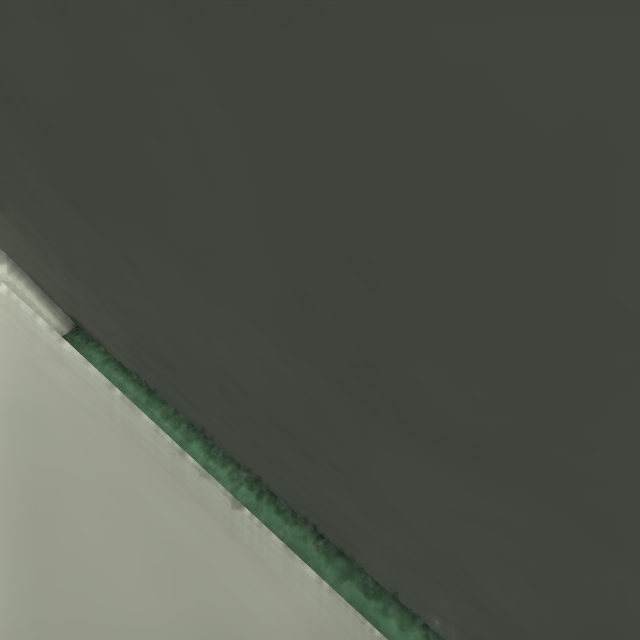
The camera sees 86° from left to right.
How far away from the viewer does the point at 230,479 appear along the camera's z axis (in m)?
2.057

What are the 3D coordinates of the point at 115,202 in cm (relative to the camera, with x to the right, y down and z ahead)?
(-23.8, -13.7, 39.6)

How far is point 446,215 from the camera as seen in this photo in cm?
15.1

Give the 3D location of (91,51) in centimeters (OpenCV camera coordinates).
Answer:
(-15.5, -18.3, 23.1)

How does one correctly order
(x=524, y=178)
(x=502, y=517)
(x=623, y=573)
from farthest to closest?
(x=502, y=517) → (x=623, y=573) → (x=524, y=178)

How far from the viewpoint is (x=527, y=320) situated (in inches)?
6.37

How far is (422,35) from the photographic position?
0.114 metres

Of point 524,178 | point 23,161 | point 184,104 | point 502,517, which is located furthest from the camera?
point 23,161

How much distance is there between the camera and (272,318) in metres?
0.341

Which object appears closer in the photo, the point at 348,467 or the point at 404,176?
the point at 404,176

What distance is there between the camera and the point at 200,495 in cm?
22.1

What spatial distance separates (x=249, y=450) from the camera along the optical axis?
1261mm

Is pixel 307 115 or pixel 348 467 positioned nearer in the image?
pixel 307 115

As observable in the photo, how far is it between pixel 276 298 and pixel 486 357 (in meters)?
0.180

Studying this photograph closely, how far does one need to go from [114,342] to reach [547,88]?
6.678 feet

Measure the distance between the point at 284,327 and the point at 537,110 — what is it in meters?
0.263

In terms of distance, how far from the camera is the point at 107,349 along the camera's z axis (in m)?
2.666

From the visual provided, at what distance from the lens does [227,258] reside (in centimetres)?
31.4

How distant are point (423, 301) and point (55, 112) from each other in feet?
1.298

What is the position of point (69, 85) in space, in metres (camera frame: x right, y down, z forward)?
(-0.206, -0.193, 0.280)

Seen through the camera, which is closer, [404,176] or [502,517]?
[404,176]

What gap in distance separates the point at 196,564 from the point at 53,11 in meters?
0.338

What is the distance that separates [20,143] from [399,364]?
0.589 m
